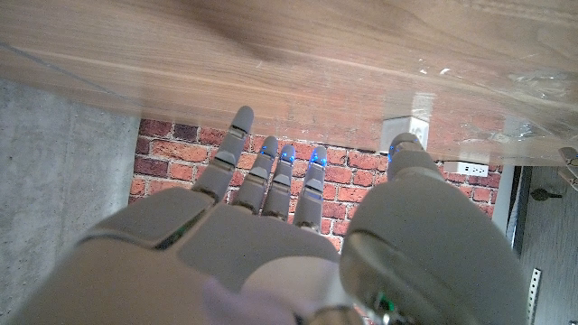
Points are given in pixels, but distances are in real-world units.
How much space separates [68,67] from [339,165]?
0.760 m

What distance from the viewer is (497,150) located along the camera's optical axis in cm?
51.7

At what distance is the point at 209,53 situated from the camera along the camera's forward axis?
206 millimetres

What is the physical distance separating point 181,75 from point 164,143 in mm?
577

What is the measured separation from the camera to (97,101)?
54.6cm

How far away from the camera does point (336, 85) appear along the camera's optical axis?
241 millimetres

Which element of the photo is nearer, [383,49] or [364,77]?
[383,49]

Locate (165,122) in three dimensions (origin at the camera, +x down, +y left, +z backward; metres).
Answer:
(-0.164, 0.473, -0.751)

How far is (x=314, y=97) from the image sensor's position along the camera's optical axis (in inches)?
11.51

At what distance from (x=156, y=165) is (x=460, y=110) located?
2.891 feet

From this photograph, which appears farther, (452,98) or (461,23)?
(452,98)

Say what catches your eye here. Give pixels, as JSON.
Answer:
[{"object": "glinting cellophane", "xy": [534, 86]}]

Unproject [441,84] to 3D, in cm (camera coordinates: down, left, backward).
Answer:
(-8.0, -15.2, -20.5)

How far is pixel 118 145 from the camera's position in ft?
2.412

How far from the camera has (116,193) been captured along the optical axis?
739 millimetres

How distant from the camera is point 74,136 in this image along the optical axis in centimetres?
57.8

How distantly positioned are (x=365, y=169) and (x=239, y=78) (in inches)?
27.71

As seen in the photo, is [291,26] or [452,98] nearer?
[291,26]
